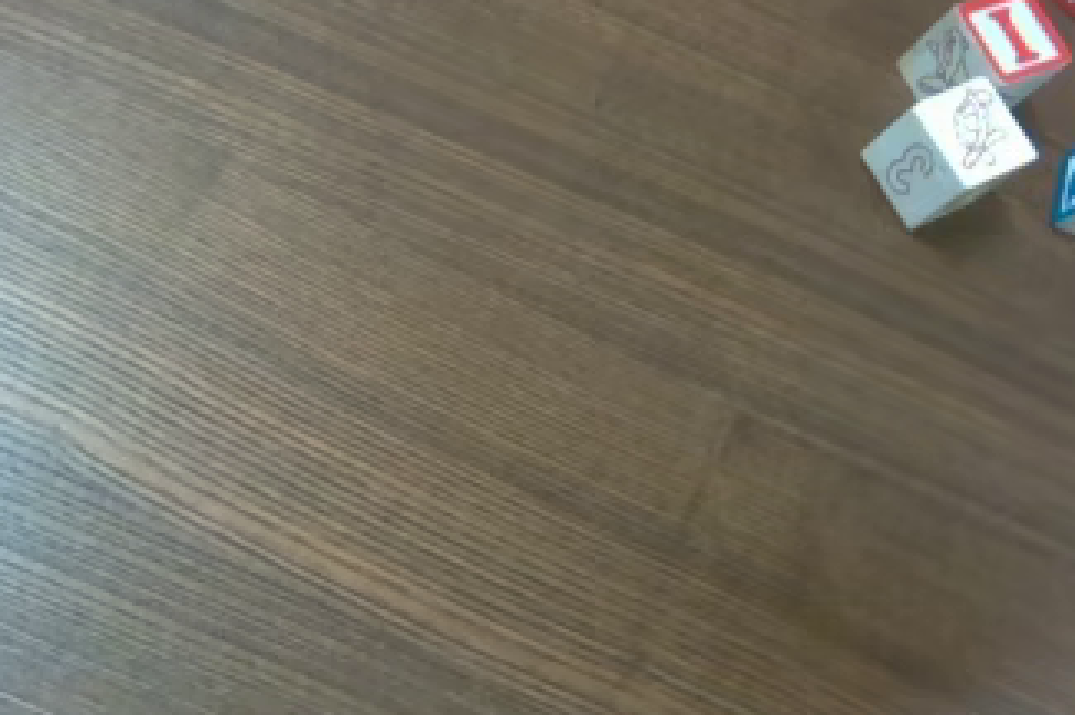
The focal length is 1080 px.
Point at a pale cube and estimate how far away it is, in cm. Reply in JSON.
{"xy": [954, 147], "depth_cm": 31.3}
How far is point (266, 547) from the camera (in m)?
0.275
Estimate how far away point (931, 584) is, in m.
0.302
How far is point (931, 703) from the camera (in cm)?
29.2
